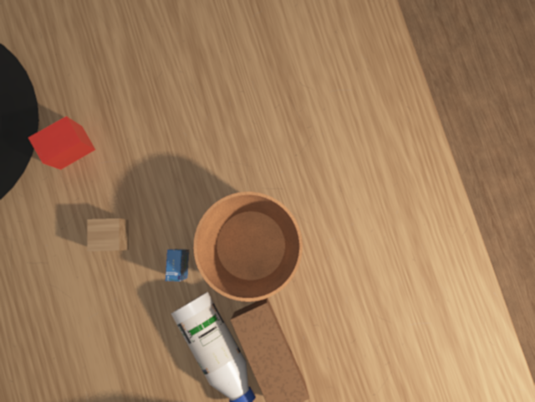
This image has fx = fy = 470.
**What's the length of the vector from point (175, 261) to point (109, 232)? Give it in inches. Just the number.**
4

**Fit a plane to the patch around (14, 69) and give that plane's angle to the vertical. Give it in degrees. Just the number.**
77

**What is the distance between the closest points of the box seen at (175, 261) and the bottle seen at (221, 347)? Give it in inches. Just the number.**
1

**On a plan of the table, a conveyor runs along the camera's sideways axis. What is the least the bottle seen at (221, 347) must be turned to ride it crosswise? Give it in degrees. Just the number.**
29

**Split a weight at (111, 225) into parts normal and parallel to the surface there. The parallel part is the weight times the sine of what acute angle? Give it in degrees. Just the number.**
0

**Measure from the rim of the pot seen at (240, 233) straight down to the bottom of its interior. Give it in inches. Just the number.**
3

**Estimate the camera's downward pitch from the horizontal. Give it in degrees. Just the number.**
85

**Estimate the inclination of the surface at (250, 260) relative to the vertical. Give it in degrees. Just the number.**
90

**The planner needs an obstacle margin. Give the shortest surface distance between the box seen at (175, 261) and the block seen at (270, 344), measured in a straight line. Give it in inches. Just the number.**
3

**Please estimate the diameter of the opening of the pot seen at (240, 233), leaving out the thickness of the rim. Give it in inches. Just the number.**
5

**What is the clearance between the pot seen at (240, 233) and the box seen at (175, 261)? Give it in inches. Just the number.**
1

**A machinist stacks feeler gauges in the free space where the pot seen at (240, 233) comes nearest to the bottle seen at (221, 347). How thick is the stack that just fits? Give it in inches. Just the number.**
1

